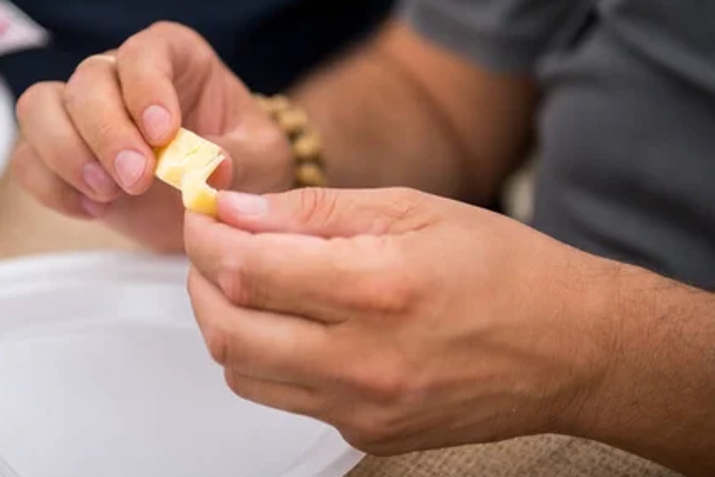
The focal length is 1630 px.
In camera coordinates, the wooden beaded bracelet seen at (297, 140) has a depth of 27 inches.
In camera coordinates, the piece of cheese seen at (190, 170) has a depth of 22 inches.
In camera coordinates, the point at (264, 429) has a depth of 23 inches.
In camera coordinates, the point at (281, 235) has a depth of 19 inches.
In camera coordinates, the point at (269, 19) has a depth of 40 inches.
